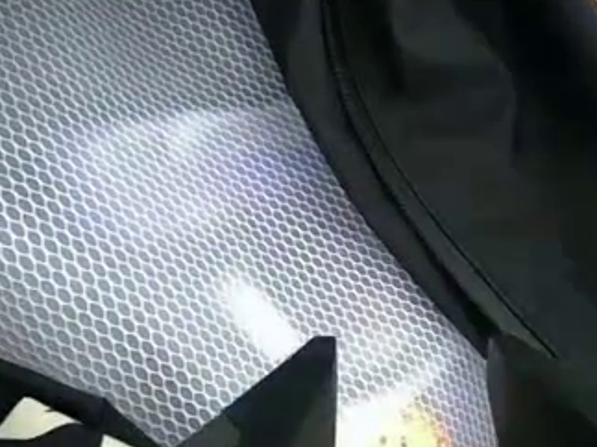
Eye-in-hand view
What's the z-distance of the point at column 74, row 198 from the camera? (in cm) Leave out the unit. 18.1
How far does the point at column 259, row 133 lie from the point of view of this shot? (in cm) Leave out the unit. 21.3
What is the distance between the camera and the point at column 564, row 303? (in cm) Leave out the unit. 21.1
